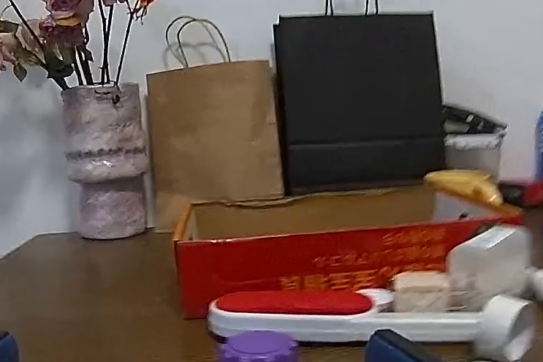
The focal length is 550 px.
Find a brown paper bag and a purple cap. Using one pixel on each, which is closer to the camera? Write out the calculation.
Brown paper bag: pixel (210, 116), depth ≈ 86.5 cm
Purple cap: pixel (259, 354), depth ≈ 35.3 cm
Depths: 35.3 < 86.5
Answer: purple cap
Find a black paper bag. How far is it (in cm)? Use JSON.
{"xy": [360, 96], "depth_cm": 79.5}
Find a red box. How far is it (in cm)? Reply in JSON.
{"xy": [340, 238], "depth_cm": 45.3}
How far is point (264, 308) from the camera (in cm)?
40.6
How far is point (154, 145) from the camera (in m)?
0.90
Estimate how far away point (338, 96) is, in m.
0.80
